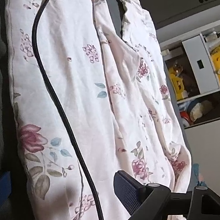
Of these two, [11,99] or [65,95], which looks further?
[65,95]

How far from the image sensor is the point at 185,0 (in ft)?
6.825

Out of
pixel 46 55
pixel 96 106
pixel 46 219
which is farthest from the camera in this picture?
pixel 96 106

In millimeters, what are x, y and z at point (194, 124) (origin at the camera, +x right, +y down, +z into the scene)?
(785, 117, 1904)

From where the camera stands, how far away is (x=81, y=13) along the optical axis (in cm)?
24.4

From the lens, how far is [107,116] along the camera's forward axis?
0.224 meters

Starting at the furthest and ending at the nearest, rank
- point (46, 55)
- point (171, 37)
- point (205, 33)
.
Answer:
point (171, 37), point (205, 33), point (46, 55)

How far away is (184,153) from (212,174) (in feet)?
5.289

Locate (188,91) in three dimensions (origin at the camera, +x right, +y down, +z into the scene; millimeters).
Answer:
(710, -169, 1877)

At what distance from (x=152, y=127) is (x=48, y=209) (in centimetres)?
25.8

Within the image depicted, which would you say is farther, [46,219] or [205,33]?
[205,33]

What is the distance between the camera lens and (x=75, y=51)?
0.205 metres

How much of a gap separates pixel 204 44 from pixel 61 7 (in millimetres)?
1756

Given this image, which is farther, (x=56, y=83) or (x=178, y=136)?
(x=178, y=136)

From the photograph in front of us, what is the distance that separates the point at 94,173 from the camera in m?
0.185

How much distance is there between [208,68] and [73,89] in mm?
1780

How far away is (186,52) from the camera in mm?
1761

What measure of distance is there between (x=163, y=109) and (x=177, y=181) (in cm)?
15.3

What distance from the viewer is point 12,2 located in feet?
0.483

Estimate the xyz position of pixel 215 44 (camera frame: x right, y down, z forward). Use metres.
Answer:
(0.952, -0.568, 1.709)

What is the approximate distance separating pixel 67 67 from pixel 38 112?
56 mm

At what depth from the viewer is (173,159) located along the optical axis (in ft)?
1.393

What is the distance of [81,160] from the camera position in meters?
0.171
